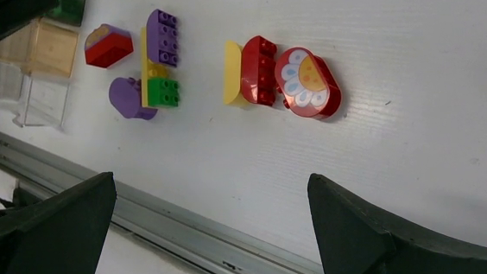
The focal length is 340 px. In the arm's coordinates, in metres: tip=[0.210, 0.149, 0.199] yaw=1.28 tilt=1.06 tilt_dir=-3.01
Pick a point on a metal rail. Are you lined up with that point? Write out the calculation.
Metal rail: pixel (225, 245)
Spot straight below the gripper: (340, 168)
Error right in the image ~ -0.129 m
Error up in the image ~ -0.088 m
Image right, in the arm's axes = (cos(yaw), sin(yaw)) = (cos(1.28), sin(1.28)) = (0.287, 0.958)
Image up, in the arm's axes = (-sin(yaw), cos(yaw)) = (-0.958, 0.287)
Move = error right * image right + error up * image up = -0.129 * (0.287, 0.958) + (-0.088) * (-0.958, 0.287) = (0.047, -0.149) m
New position = tip + move = (0.210, 0.149) + (0.047, -0.149) = (0.257, 0.000) m
Length of the move = sqrt(0.047**2 + (-0.149)**2) = 0.156 m
Lined up (within 0.02 m)? 0.156 >= 0.02, so no
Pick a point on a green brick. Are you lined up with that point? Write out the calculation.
Green brick: pixel (164, 91)
Spot straight below the gripper: (340, 168)
Error right in the image ~ -0.191 m
Error up in the image ~ 0.085 m
Image right, in the arm's axes = (cos(yaw), sin(yaw)) = (cos(1.28), sin(1.28)) = (0.287, 0.958)
Image up, in the arm's axes = (-sin(yaw), cos(yaw)) = (-0.958, 0.287)
Move = error right * image right + error up * image up = -0.191 * (0.287, 0.958) + 0.085 * (-0.958, 0.287) = (-0.136, -0.159) m
New position = tip + move = (0.210, 0.149) + (-0.136, -0.159) = (0.074, -0.010) m
Length of the move = sqrt((-0.136)**2 + (-0.159)**2) = 0.209 m
Lined up (within 0.02 m)? 0.209 >= 0.02, so no
